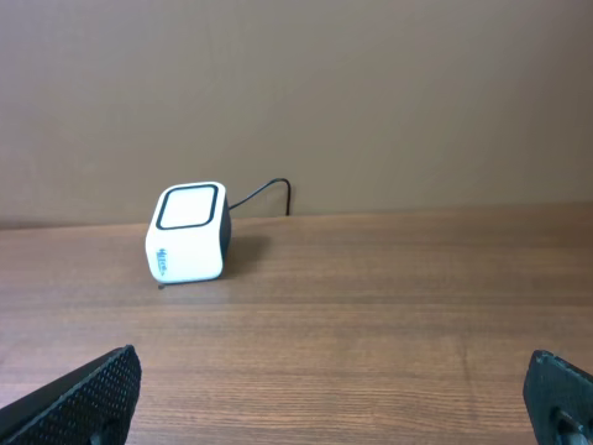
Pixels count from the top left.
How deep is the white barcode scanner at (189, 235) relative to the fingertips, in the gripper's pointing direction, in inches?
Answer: 13.8 in along the approach axis.
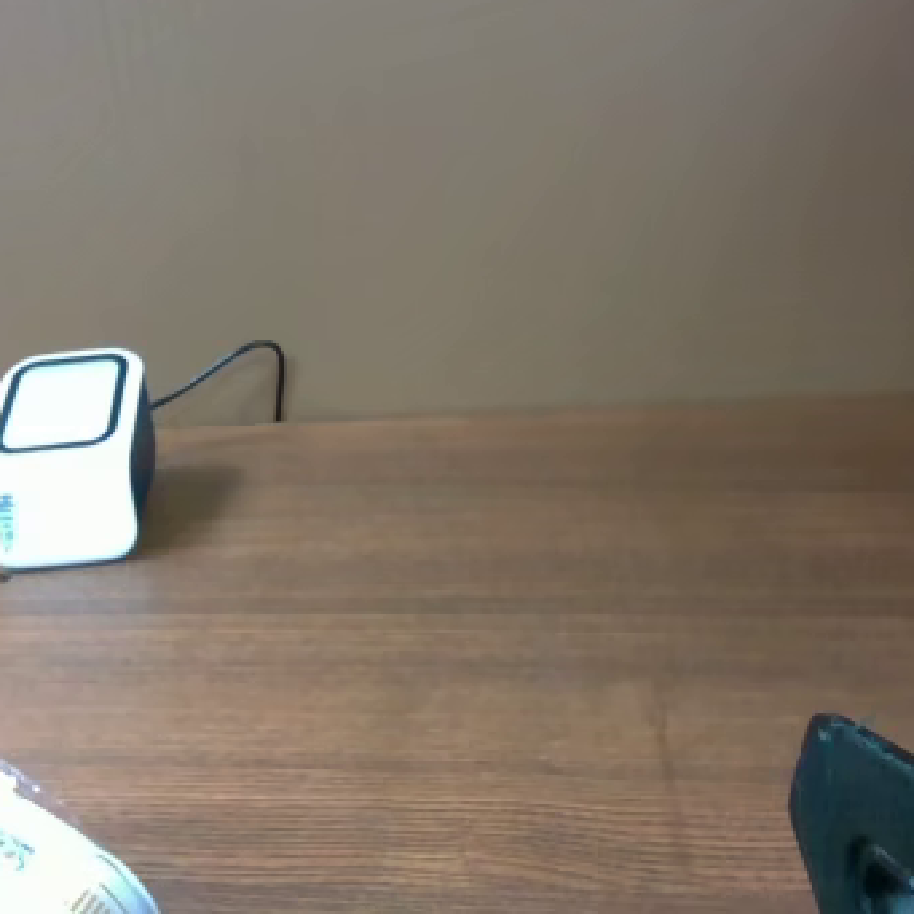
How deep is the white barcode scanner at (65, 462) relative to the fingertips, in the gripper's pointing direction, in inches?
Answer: 13.8 in along the approach axis.
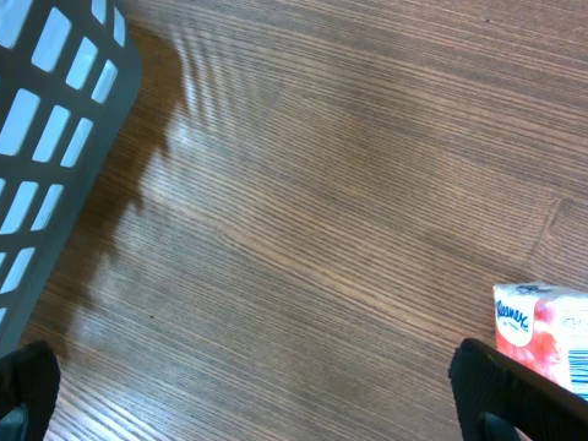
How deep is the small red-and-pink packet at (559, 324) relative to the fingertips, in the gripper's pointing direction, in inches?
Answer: 2.2 in along the approach axis.
